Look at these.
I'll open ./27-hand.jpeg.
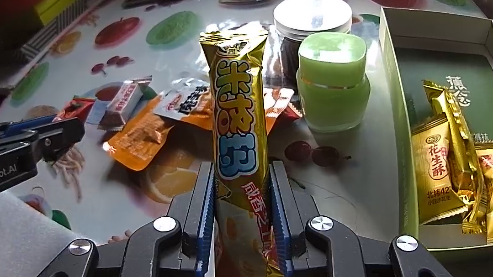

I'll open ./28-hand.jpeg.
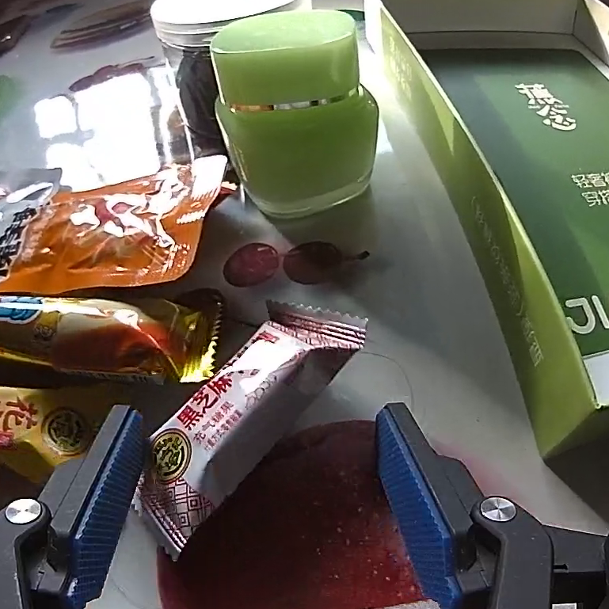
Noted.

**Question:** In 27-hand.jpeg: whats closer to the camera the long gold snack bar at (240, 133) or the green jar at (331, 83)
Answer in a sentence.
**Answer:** The long gold snack bar is nearer.

